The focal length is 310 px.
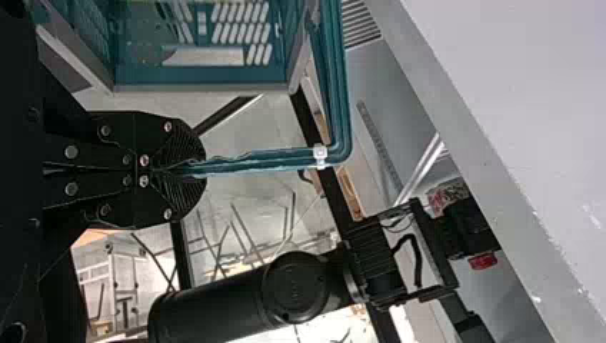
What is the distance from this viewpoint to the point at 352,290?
0.384m

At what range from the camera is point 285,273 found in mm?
357

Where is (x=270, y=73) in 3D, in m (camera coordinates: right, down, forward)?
(-0.039, -0.118, 0.377)

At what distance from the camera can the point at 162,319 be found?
36.3 centimetres

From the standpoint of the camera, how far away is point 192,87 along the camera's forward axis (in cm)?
35.3

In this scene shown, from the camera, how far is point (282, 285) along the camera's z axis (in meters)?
0.353

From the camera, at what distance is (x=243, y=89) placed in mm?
366

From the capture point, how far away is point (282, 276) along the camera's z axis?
35.6cm

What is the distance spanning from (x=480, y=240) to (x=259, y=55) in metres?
0.394

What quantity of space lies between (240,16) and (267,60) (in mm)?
57

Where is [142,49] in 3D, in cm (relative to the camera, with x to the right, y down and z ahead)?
(-17.8, -13.4, 34.0)

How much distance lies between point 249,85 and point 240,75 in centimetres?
1.7

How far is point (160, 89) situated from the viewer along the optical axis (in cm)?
34.3
